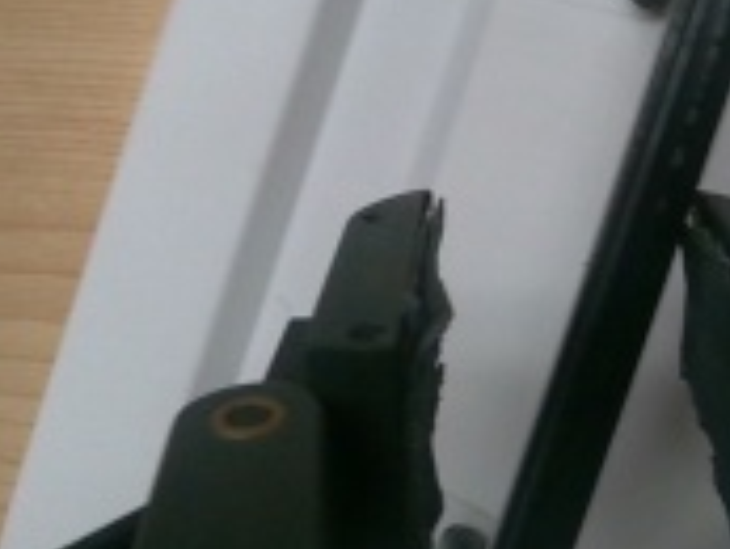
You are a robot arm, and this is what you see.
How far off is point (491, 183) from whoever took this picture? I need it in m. 0.148 m.
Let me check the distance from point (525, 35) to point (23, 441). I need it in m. 0.154 m.
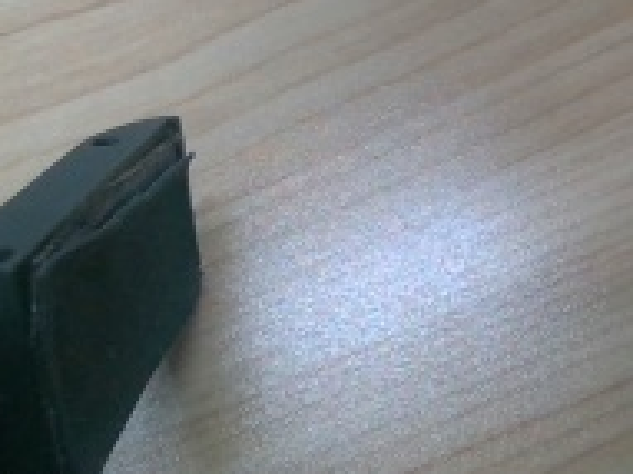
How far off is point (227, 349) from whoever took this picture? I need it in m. 0.115 m.
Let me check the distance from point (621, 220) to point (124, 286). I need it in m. 0.077 m.
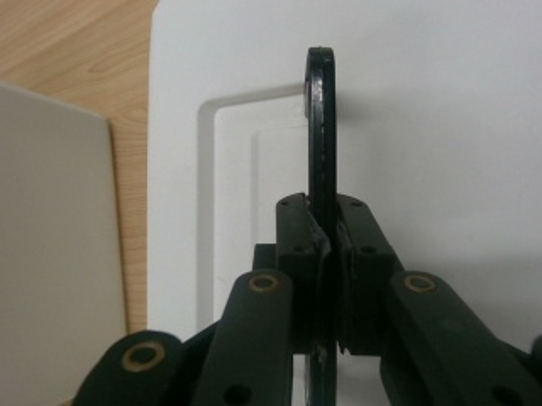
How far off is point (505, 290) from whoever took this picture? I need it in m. 0.153 m.
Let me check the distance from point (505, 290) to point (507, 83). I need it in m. 0.090 m.
